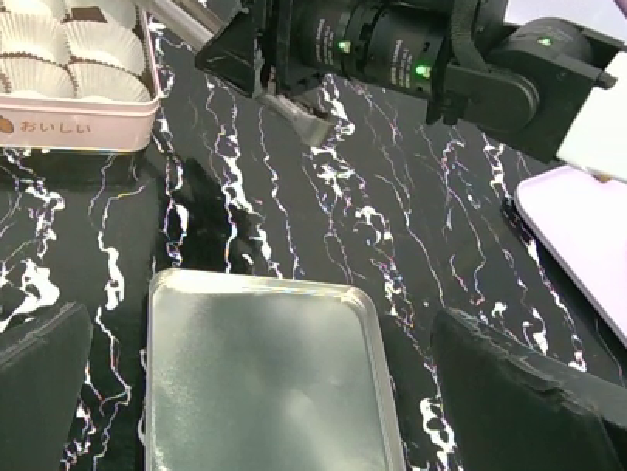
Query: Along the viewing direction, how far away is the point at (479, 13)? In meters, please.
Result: 0.352
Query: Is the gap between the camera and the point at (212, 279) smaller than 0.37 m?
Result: No.
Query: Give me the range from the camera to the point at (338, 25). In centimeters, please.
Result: 40.3
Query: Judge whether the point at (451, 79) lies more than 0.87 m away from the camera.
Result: No.
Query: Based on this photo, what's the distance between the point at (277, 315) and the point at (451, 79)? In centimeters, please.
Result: 21.9
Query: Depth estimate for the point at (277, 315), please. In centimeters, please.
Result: 47.4
